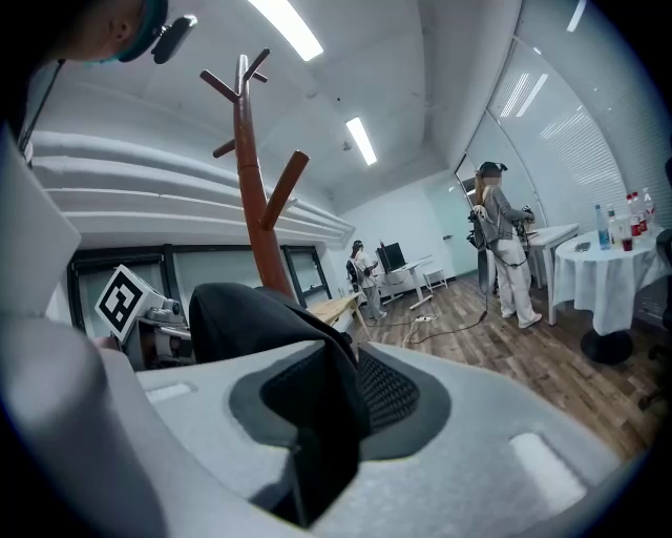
What's the distance to pixel [313, 296] from the camera position, in metres? Answer: 3.17
What's the distance to pixel [324, 260] from the camera position, in metres? Answer: 3.62
What's the distance to pixel [425, 278] from the camera position, in metres? Answer: 3.63
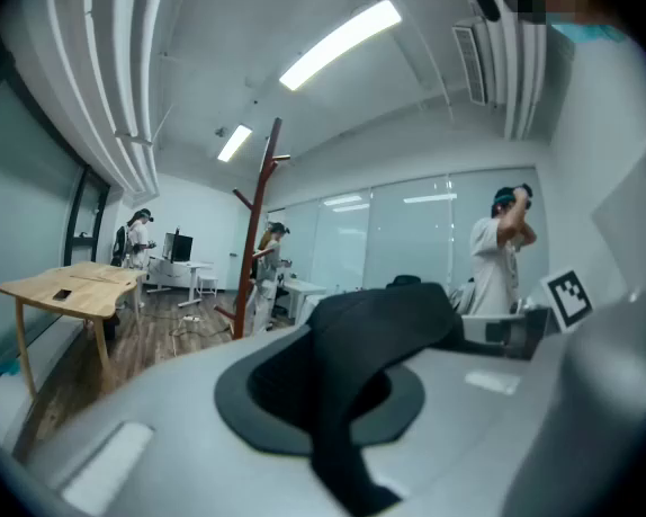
What's the distance to pixel [398, 177] from the camera position, in metres? Answer: 2.41
What's the distance to pixel [225, 291] from the camera position, in metres? Answer: 4.21
What's the distance to pixel [465, 302] from the camera position, in metres? Answer: 1.23
